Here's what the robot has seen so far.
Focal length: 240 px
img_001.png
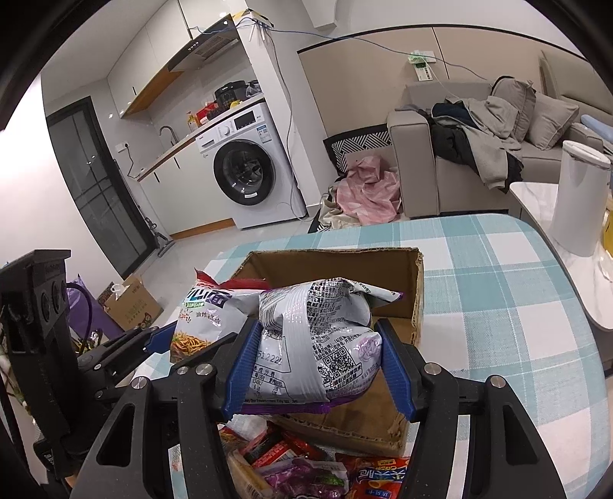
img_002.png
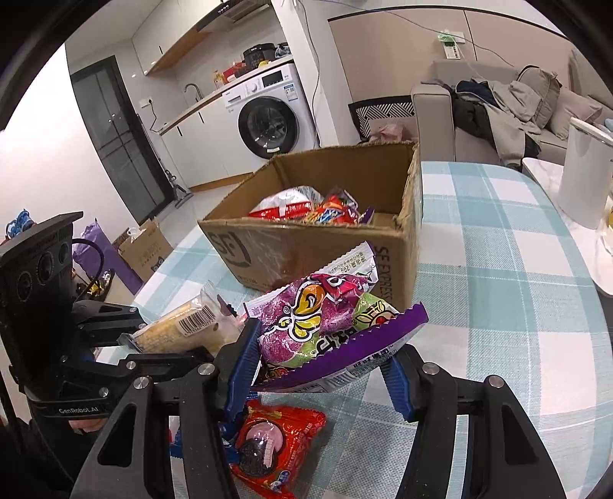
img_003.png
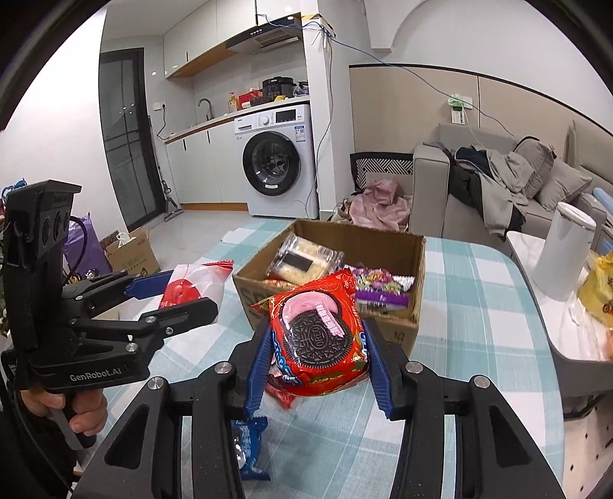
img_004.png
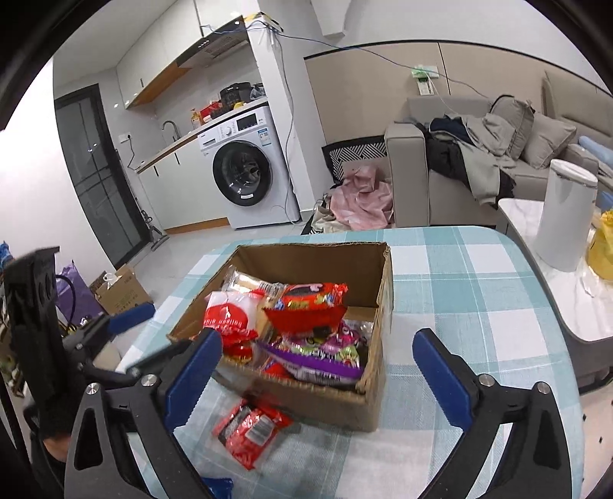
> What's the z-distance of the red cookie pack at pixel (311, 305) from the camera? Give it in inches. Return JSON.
{"result_in": 6.2}
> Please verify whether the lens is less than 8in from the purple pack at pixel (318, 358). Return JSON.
{"result": true}
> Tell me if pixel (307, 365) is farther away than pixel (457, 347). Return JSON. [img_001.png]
{"result": false}
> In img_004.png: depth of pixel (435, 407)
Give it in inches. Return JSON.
{"result_in": 6.9}
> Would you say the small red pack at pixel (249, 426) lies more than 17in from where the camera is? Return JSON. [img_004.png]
{"result": false}
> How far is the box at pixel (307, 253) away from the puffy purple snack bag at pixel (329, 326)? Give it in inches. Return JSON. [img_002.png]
{"result_in": 3.2}
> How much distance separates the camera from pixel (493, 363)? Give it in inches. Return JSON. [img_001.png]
{"result_in": 6.7}
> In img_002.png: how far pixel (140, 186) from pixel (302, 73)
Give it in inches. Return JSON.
{"result_in": 81.0}
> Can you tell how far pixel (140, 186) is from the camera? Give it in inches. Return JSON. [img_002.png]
{"result_in": 76.0}
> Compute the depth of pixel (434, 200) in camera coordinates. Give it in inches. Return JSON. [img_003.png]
{"result_in": 42.5}
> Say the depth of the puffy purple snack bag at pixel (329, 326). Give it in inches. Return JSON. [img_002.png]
{"result_in": 3.6}
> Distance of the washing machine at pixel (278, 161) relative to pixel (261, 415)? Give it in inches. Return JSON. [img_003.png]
{"result_in": 67.5}
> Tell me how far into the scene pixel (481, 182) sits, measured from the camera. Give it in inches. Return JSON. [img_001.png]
{"result_in": 33.9}
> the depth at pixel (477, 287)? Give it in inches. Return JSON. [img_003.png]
{"result_in": 13.1}
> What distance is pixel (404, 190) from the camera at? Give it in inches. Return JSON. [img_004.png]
{"result_in": 42.5}
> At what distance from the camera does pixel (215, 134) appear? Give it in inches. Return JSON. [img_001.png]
{"result_in": 51.6}
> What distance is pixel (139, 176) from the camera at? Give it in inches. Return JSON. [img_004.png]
{"result_in": 76.7}
